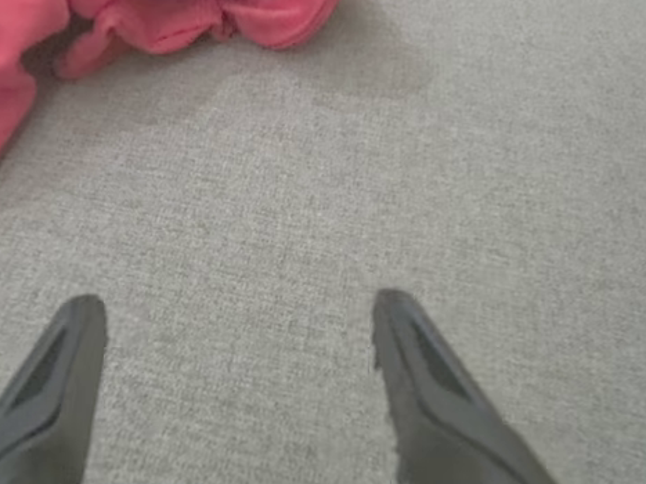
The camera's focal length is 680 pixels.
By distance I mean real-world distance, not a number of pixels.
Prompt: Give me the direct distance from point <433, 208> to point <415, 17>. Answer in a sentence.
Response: Measured point to point, point <433, 208> and point <415, 17> are 12.0 centimeters apart.

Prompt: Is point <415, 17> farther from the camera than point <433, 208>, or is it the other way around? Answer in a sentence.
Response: Of point <415, 17> and point <433, 208>, the camera is farther from point <415, 17>.

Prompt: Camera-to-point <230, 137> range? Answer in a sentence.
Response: As far as I can tell, point <230, 137> is 21.4 centimeters from the camera.

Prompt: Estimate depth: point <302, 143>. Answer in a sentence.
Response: The estimated depth of point <302, 143> from the camera is 21.8 centimeters.

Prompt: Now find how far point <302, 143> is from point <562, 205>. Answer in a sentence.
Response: The vector from point <562, 205> to point <302, 143> has a length of 8.3 centimeters.

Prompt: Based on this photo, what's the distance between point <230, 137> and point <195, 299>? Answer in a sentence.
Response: In the real scene, point <230, 137> and point <195, 299> are separated by 6.4 centimeters, point to point.

